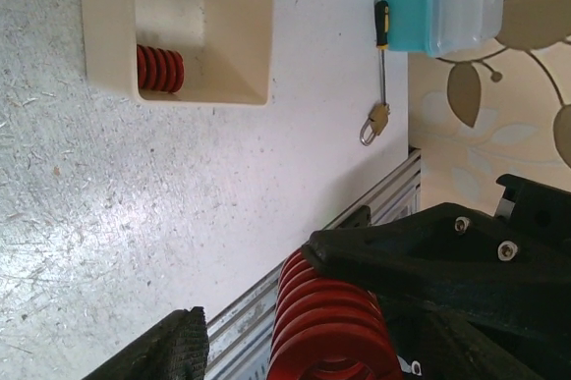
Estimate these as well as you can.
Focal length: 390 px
Which way, and how far, should the hand shift sideways to be centered on the cream tray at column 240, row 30? Roughly is fine. Left 61 millimeters.
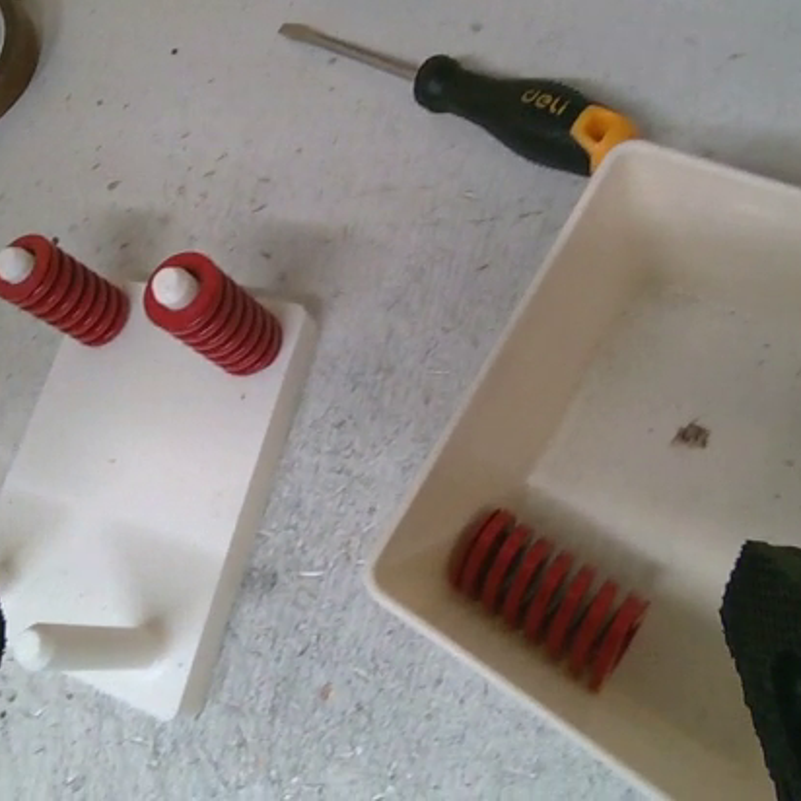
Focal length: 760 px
Which way, and how far, should the hand shift sideways to be centered on the white tray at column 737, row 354? Roughly is fine. Right 125 millimeters.
